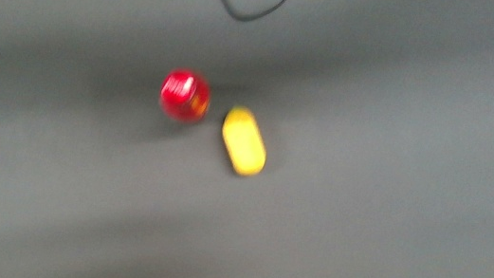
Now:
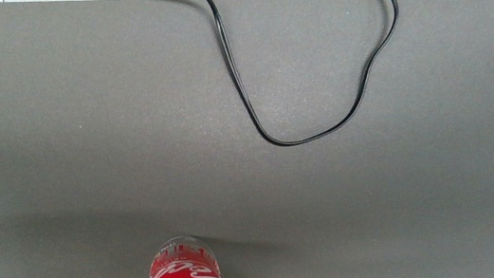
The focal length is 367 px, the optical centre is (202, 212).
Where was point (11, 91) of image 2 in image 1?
[78, 2]
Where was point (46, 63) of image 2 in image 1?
out of view
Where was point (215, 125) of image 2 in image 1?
[202, 11]
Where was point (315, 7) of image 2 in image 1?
out of view
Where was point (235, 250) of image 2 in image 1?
[220, 92]
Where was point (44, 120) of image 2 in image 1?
[98, 18]
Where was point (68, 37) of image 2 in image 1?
out of view
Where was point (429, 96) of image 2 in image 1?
out of view
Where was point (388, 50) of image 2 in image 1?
out of view
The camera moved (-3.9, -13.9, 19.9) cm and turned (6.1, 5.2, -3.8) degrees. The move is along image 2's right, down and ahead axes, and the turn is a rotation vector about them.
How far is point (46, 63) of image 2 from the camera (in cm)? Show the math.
Match in image 1: out of view, so can't triangulate
Depth by eye ≈ 27.9 cm
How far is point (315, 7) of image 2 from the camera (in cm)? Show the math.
Match in image 1: out of view, so can't triangulate
Depth by eye ≈ 28.9 cm
